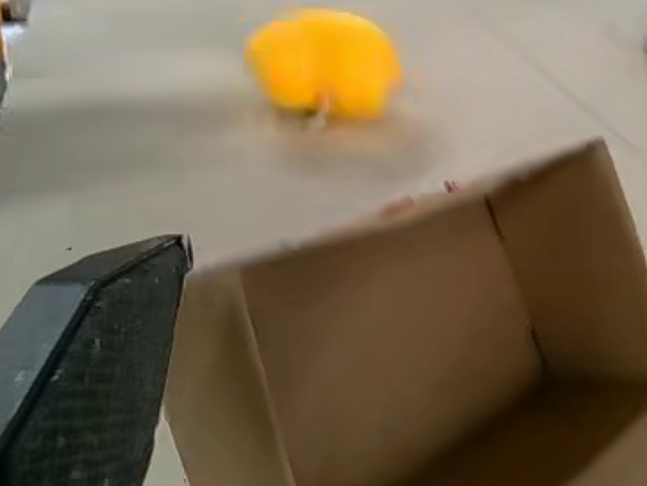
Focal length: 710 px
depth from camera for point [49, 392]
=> 2.5 inches
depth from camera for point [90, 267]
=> 3.4 inches
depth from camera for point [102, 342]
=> 3.0 inches
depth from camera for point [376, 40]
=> 16.2 inches
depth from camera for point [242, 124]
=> 16.9 inches
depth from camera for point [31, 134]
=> 15.7 inches
